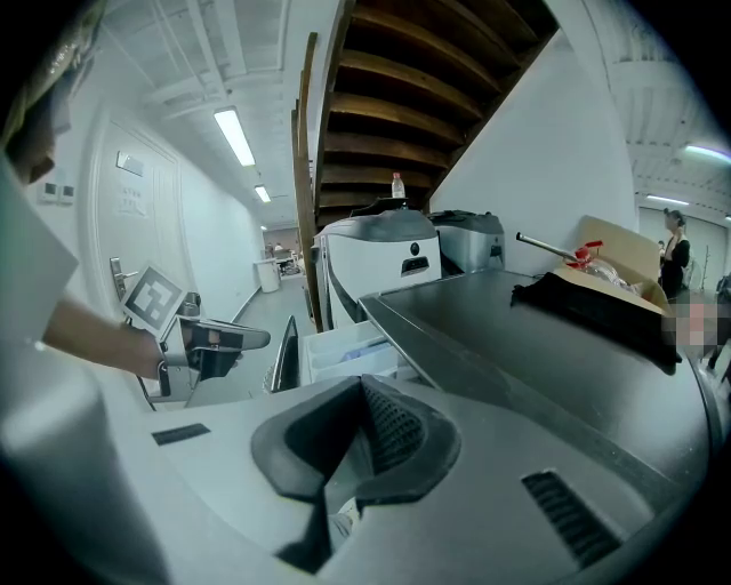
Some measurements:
**Tell me the distance between the camera and the surface at x=265, y=181.
a) 2034 cm b) 574 cm c) 1081 cm d) 305 cm**
d) 305 cm

**how far is the surface at x=515, y=270 from the surface at x=265, y=181 in real life
a) 645 cm b) 208 cm c) 303 cm d) 442 cm**
d) 442 cm

**Tell me the distance between the camera and the surface at x=384, y=286.
a) 14 cm b) 31 cm c) 66 cm d) 7 cm**
c) 66 cm

**In terms of depth, which comes first from the camera: the surface at x=259, y=326 or the surface at x=240, y=249?
a) the surface at x=259, y=326 b) the surface at x=240, y=249**
a) the surface at x=259, y=326

